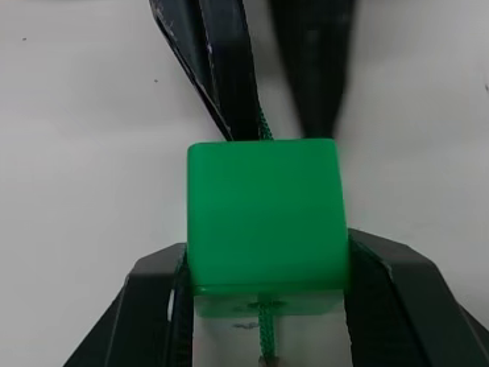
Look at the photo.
Could you tell me the width of the green block?
(A) 101 millimetres
(B) 51 millimetres
(C) 26 millimetres
(C)
From this vantage point, how far off is the green block?
(A) 84 millimetres
(B) 133 millimetres
(A)
